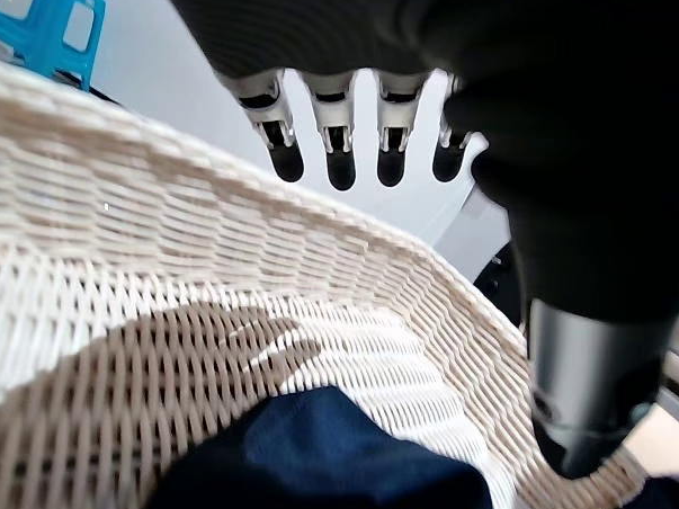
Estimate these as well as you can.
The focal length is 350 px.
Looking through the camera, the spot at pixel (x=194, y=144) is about six inches away.
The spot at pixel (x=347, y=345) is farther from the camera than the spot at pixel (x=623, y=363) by six inches.
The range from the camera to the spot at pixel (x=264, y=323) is eight inches.
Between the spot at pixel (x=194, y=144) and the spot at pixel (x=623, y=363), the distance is seven inches.
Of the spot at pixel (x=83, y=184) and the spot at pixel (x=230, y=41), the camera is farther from the spot at pixel (x=83, y=184).
